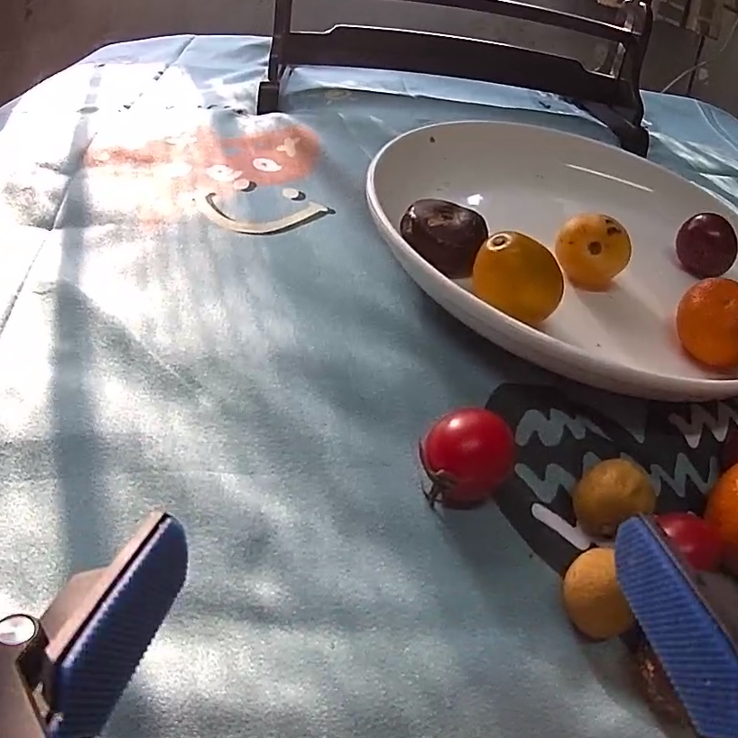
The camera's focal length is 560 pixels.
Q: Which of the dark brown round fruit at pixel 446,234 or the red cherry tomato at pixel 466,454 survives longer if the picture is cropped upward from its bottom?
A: the dark brown round fruit
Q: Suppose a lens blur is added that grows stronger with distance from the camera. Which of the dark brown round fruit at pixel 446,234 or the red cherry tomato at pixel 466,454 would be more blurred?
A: the dark brown round fruit
